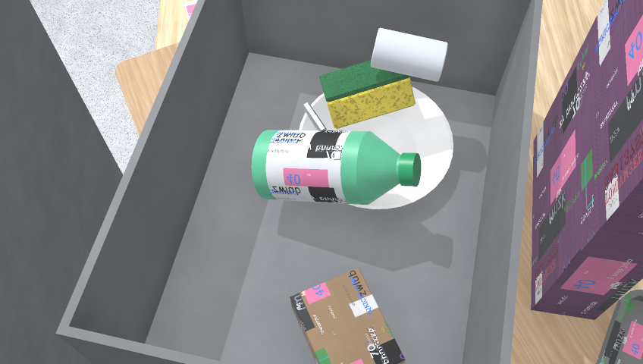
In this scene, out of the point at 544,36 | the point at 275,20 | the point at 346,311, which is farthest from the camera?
the point at 544,36

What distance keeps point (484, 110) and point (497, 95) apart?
0.070 ft

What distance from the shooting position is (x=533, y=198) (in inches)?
26.96

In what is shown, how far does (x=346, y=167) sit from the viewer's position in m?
0.587

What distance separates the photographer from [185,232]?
2.196 feet

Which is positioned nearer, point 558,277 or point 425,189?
point 558,277

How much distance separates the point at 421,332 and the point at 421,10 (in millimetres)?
312

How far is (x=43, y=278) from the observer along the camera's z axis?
1.068 m

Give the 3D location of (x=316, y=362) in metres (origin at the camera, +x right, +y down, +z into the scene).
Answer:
(-0.004, 0.161, 0.596)

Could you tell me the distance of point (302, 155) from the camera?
60.4 centimetres

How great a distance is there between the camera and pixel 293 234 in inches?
26.28

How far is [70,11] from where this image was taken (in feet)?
6.401

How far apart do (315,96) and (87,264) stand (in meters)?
0.354

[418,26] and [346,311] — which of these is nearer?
[346,311]

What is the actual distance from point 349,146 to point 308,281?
0.143 metres

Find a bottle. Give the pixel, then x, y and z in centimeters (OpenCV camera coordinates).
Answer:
(329, 166), at (0.7, -1.4, 59.3)

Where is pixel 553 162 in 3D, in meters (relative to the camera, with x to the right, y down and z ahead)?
(0.217, -0.018, 0.624)

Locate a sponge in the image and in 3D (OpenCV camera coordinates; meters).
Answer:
(365,93), at (0.043, -0.087, 0.659)

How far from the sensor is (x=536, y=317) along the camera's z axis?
0.628 meters
